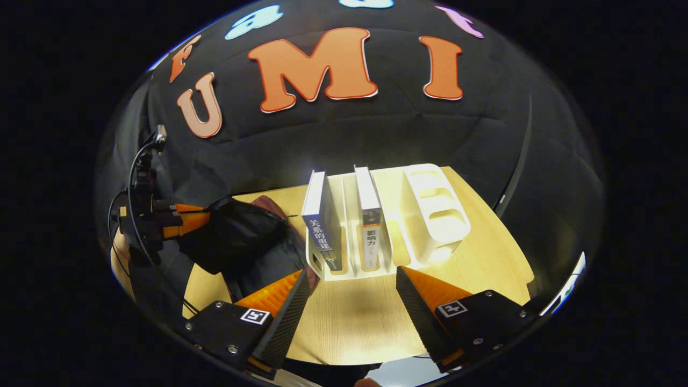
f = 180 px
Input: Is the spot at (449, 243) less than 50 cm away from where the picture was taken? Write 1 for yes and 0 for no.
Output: 1
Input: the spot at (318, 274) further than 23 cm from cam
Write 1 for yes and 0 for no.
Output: 1
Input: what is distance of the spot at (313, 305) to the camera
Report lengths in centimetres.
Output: It's 33.6 cm away.
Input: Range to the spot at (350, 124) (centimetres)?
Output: Its depth is about 50.8 cm.
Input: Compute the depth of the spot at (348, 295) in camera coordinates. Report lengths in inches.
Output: Approximately 13.8 in.
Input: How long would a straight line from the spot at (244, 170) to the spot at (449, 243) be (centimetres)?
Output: It's about 76.2 cm.
